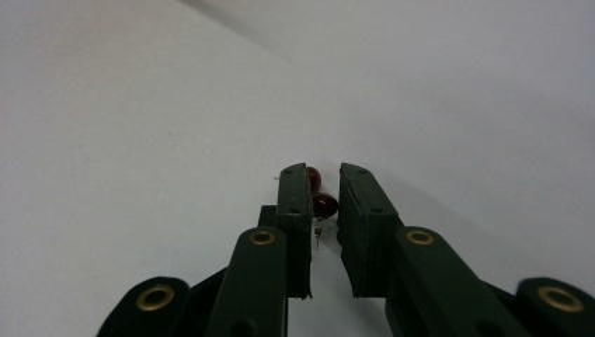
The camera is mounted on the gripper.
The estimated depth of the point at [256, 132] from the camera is 6 inches.
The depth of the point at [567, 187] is 4 inches.
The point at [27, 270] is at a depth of 5 inches.
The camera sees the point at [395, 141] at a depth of 5 inches.
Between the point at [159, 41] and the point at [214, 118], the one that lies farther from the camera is the point at [159, 41].
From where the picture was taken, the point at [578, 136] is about 5 inches away.
